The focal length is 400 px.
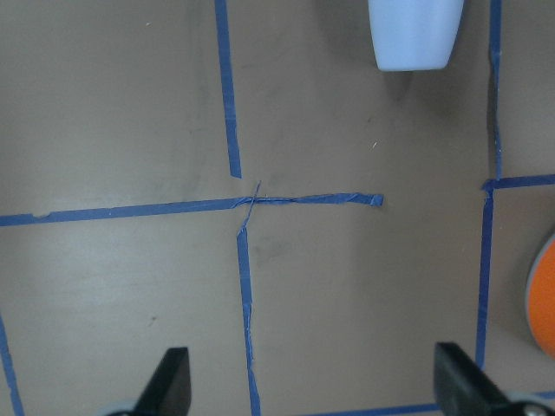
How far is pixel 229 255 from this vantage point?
388mm

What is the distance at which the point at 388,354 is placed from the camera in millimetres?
419

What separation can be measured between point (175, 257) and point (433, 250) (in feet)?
0.826

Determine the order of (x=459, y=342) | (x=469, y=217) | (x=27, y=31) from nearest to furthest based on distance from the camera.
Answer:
1. (x=27, y=31)
2. (x=469, y=217)
3. (x=459, y=342)

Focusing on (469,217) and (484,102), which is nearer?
(484,102)

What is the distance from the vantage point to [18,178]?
0.363 meters

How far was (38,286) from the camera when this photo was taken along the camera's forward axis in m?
0.386

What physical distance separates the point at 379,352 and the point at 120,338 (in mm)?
265

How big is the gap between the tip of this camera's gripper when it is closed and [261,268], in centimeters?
23.5

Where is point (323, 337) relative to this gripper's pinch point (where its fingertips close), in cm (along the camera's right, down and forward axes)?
(3.1, 7.6, 25.2)

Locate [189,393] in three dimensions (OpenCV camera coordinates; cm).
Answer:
(-3.4, 6.8, 14.5)

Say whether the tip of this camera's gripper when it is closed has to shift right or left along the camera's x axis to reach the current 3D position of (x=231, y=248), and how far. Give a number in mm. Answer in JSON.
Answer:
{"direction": "left", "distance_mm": 61}

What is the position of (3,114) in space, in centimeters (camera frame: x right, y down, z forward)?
(-24.5, -8.0, 35.0)

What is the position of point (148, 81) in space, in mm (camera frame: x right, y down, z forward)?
(-117, -108, 349)

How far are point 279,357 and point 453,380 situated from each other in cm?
30.9

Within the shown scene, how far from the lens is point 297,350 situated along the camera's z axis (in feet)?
1.358

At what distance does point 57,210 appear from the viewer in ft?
1.217

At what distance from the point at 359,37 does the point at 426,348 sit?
316mm

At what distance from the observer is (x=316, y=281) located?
15.65 inches

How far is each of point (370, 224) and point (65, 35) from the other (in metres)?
0.318

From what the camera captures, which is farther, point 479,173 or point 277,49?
point 479,173

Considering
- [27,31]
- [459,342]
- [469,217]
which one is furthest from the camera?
[459,342]

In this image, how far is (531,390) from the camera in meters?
0.436

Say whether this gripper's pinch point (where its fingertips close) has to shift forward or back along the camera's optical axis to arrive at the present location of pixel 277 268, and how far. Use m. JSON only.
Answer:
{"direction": "forward", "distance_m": 0.233}

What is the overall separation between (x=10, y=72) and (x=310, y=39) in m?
0.259

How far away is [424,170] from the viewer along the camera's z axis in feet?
1.238
